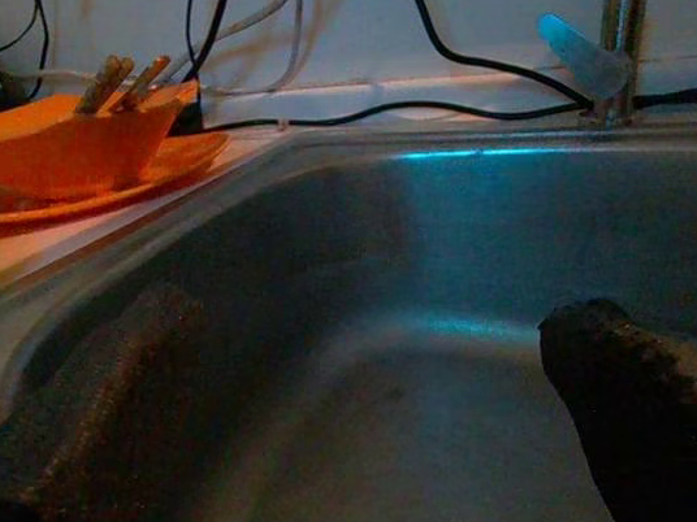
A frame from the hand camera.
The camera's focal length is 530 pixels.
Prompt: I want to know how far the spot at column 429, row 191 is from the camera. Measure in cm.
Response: Roughly 40.3 cm from the viewpoint.

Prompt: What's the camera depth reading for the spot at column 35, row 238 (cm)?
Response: Roughly 31.1 cm from the viewpoint.

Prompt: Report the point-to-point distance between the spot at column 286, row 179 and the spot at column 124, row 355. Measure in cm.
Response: That's roughly 32.6 cm.

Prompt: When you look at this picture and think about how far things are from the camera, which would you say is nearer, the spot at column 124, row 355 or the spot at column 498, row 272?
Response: The nearer one is the spot at column 124, row 355.

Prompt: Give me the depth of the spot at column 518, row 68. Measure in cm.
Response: It's roughly 42.1 cm from the lens.

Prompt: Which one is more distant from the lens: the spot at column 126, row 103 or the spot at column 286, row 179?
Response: Probably the spot at column 286, row 179.

